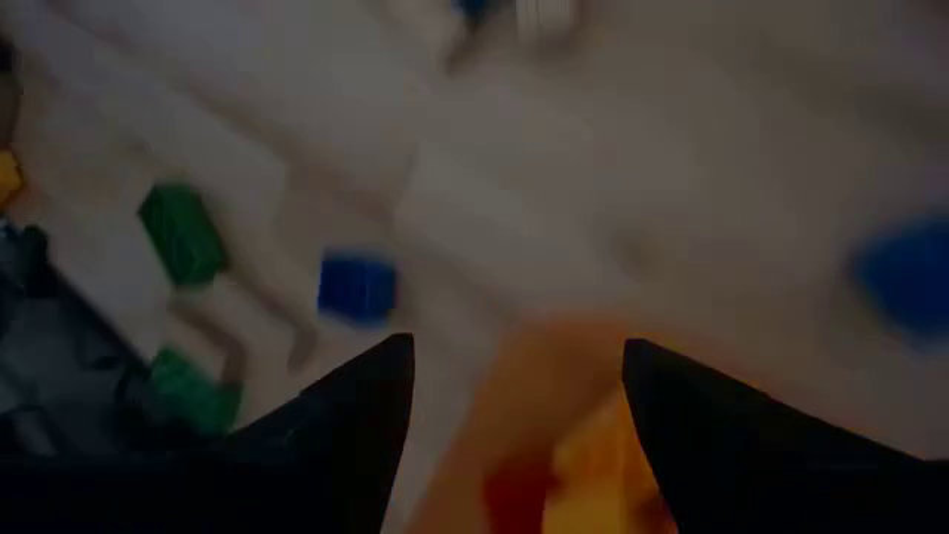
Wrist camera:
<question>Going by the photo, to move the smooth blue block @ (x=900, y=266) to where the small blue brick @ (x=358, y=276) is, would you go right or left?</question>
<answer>left</answer>
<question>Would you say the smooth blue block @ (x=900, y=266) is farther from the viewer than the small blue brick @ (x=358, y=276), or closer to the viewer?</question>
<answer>closer</answer>
